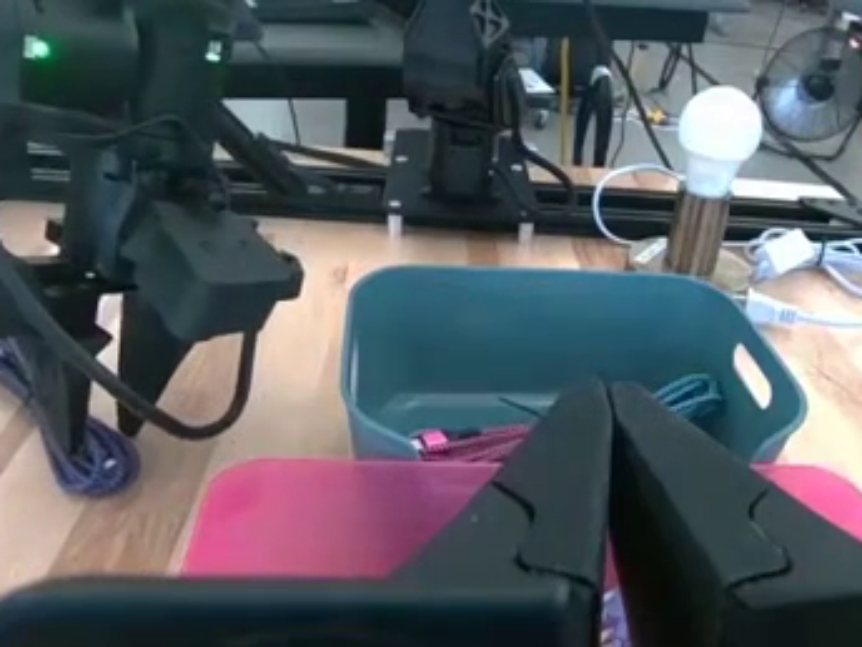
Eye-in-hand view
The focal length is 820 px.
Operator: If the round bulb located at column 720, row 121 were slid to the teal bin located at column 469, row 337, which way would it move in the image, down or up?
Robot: down
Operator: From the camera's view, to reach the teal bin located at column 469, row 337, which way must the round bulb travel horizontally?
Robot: left
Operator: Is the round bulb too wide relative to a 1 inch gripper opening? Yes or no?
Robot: yes
